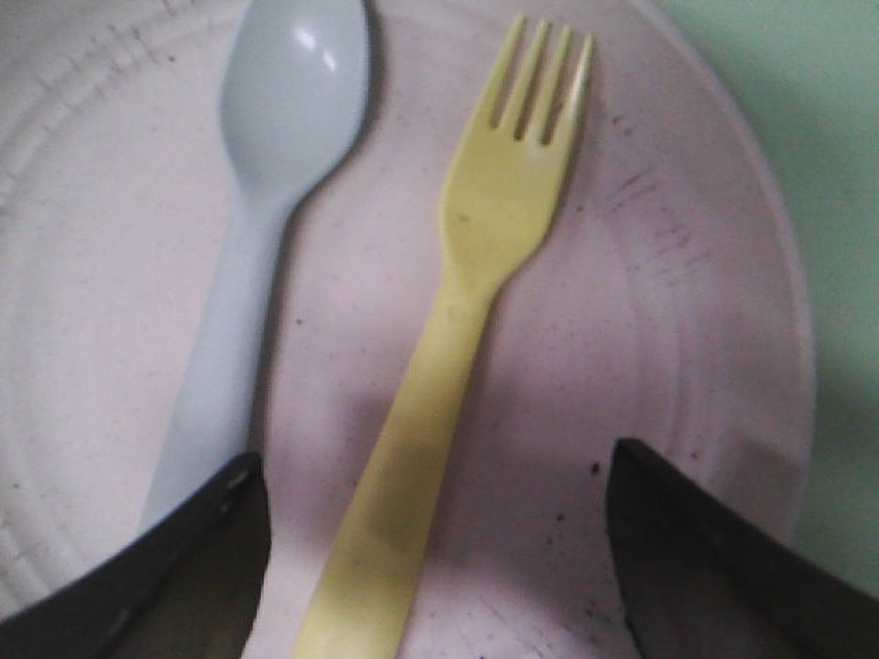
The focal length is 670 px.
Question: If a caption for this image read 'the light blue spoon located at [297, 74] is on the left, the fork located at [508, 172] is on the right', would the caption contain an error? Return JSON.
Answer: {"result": "no"}

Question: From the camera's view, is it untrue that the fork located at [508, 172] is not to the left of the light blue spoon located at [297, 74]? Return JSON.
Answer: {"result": "no"}

